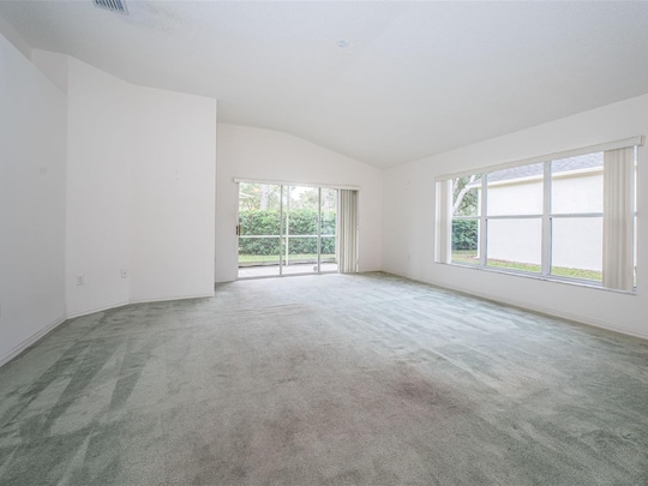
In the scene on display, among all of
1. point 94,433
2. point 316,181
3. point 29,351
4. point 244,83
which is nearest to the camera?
point 94,433

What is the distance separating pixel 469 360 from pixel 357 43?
332 cm

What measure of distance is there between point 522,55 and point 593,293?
9.13ft

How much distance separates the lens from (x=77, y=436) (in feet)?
5.54

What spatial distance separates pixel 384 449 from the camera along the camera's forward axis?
157cm

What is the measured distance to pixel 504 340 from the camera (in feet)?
10.0

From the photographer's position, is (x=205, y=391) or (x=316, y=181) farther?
(x=316, y=181)

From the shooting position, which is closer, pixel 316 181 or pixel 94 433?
pixel 94 433

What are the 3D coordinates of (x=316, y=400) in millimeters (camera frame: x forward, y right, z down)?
(2036, -46, 1041)

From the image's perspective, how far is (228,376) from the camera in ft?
7.80

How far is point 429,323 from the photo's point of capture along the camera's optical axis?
3.58 meters

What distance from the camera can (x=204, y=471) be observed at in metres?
1.44

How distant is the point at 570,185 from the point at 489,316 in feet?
6.71

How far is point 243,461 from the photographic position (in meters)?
1.50

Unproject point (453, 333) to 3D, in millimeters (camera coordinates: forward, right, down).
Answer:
(3252, 1395, 968)

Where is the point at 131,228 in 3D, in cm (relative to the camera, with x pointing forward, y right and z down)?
(447, -273, -21)

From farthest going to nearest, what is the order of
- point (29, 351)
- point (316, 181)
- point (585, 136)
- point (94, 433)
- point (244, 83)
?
point (316, 181) → point (244, 83) → point (585, 136) → point (29, 351) → point (94, 433)

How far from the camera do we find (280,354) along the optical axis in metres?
2.76

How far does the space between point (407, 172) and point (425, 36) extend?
395 cm

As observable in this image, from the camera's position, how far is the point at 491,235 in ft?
16.4

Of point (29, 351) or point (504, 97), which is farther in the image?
point (504, 97)

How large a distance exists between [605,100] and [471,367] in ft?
11.0

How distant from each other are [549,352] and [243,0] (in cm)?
420
